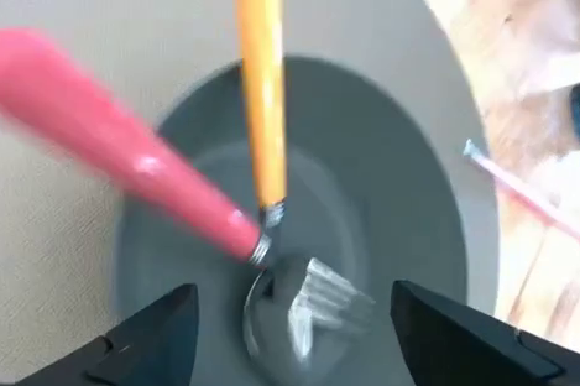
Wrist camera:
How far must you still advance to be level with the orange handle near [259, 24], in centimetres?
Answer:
3.7 centimetres
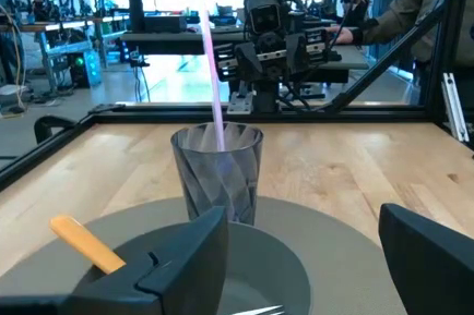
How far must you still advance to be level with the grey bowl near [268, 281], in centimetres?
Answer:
14.4 centimetres
